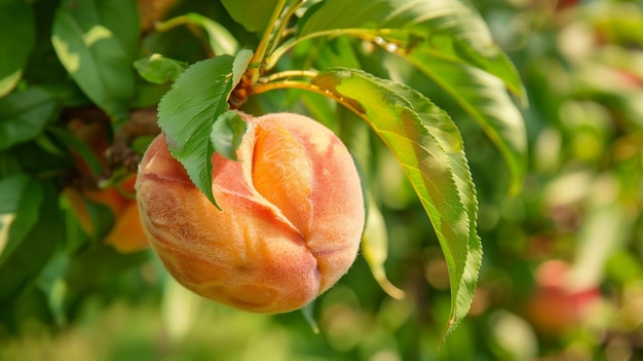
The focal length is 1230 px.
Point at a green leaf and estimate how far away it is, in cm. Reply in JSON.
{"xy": [423, 167], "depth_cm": 40.0}
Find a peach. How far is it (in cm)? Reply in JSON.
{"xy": [257, 216], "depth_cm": 39.5}
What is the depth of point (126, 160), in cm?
47.3
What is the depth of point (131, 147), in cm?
48.6
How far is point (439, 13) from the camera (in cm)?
49.2
